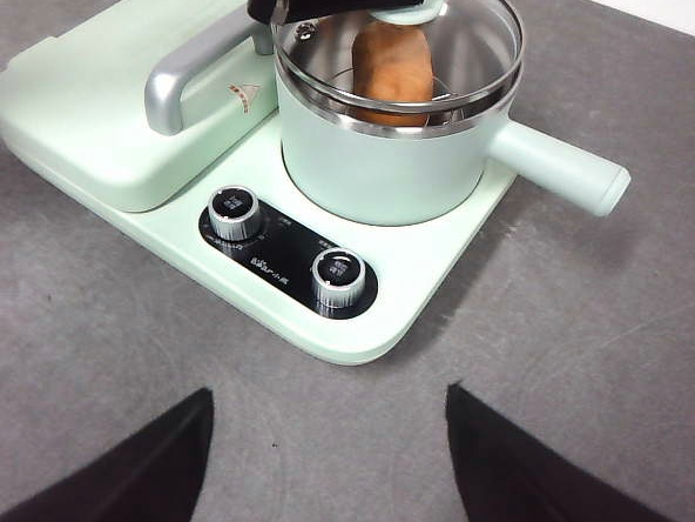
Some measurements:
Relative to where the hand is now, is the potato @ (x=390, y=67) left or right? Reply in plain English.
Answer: Looks like right.
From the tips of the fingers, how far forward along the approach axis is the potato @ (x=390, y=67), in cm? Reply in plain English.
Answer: Close to 25.0 cm.
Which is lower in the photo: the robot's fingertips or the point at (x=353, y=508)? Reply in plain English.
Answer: The point at (x=353, y=508) is lower in the photo.
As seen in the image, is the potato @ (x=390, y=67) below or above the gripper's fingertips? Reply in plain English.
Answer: The potato @ (x=390, y=67) appears above the gripper's fingertips in the image.
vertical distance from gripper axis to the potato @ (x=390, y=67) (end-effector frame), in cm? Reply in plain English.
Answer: 7.4 cm up in the wrist view.
